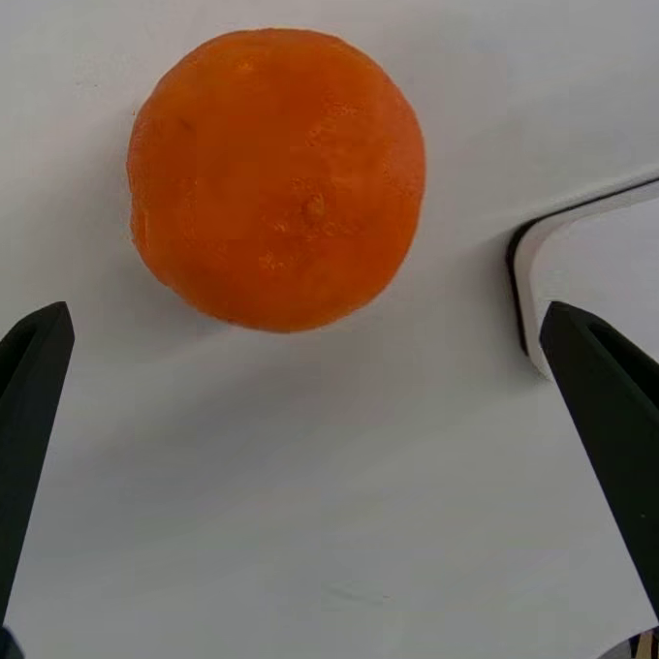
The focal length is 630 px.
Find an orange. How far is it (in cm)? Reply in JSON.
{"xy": [277, 180], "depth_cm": 12.5}
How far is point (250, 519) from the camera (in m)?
0.240
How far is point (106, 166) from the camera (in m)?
0.189
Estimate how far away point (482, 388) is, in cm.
23.2
